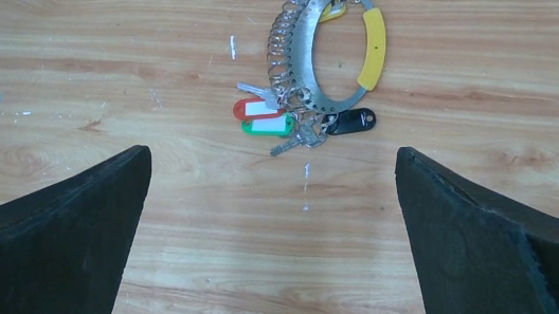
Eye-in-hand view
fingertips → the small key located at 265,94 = 24.2 centimetres.
